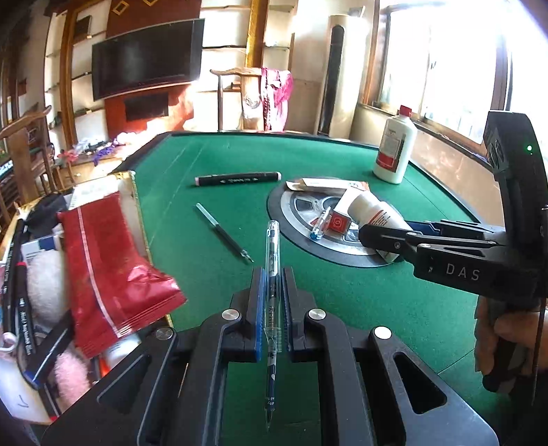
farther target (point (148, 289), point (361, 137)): point (361, 137)
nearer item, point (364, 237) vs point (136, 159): point (364, 237)
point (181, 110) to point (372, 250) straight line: 88.7 inches
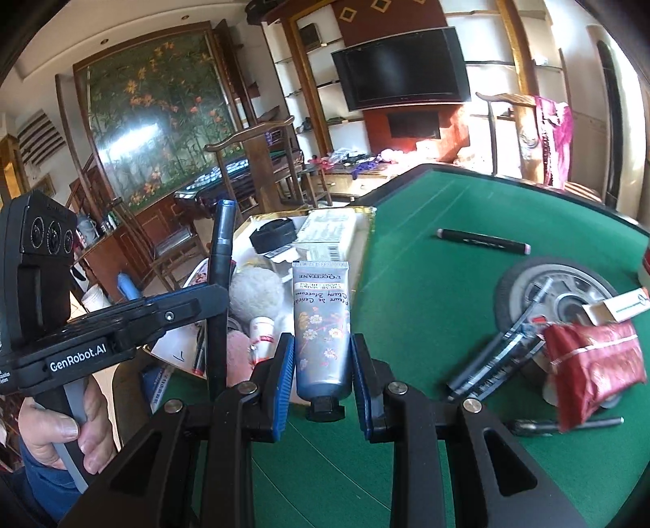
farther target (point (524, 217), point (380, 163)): point (380, 163)
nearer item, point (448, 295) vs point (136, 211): point (448, 295)
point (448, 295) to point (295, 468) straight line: 9.4 inches
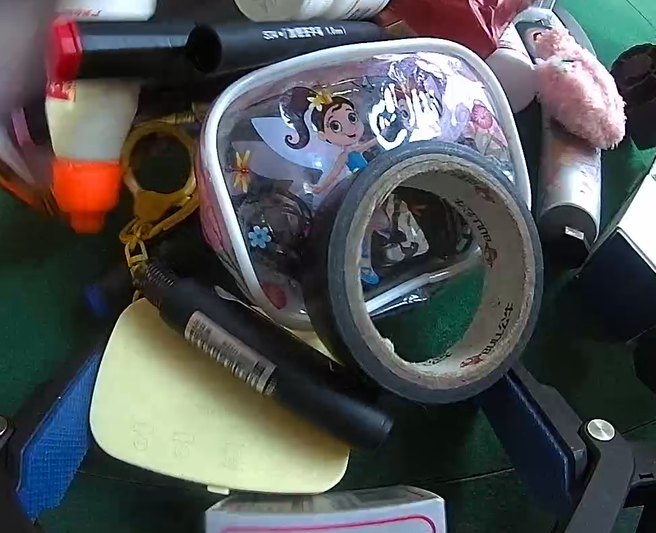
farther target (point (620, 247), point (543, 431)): point (620, 247)
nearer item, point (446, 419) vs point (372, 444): point (372, 444)
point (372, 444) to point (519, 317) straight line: 1.6 inches
